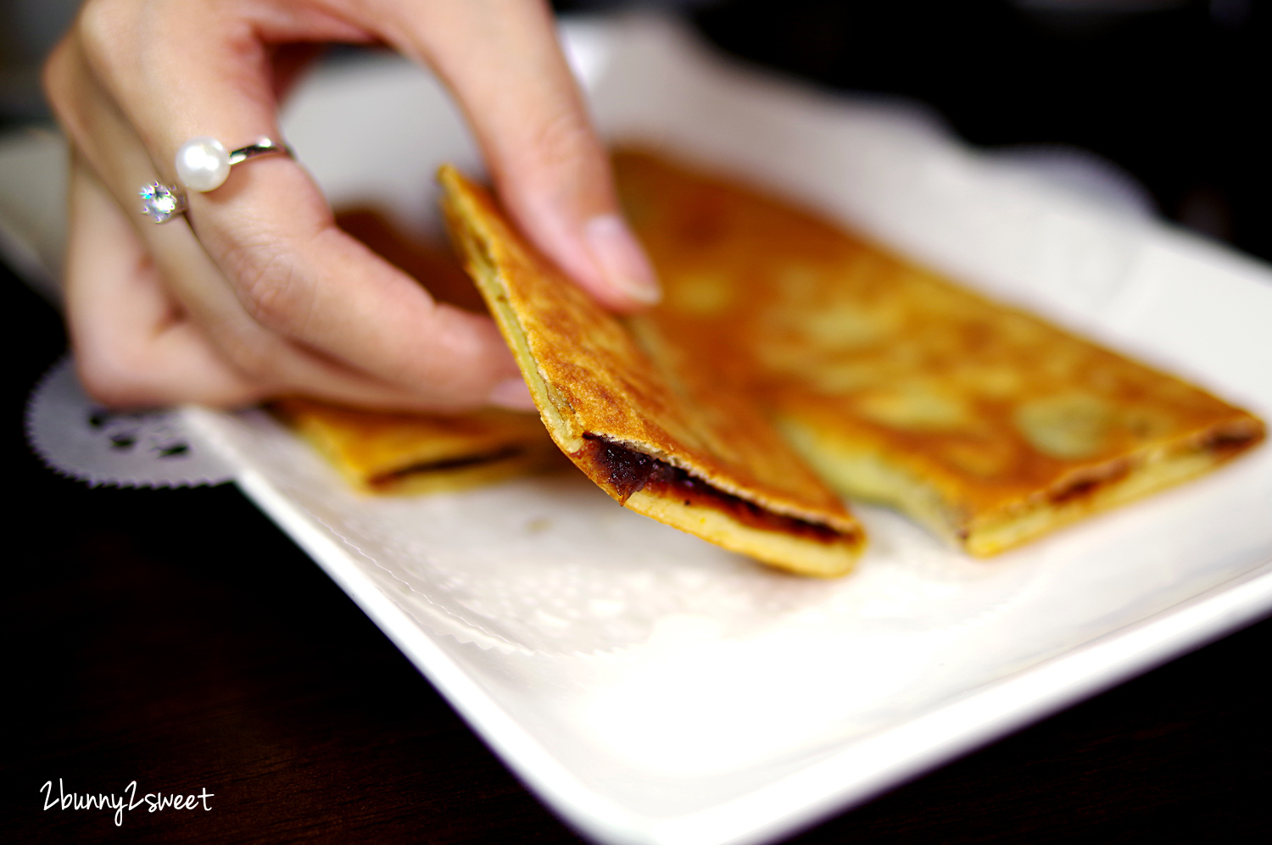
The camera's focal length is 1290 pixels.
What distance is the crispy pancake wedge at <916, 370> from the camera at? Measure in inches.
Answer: about 10.0in
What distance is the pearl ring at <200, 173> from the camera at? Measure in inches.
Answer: about 7.4in
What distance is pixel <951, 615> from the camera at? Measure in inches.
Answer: about 7.9in
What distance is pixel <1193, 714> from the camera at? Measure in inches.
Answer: about 7.1in
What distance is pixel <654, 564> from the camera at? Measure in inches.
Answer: about 8.4in
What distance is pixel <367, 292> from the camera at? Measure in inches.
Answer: about 7.8in
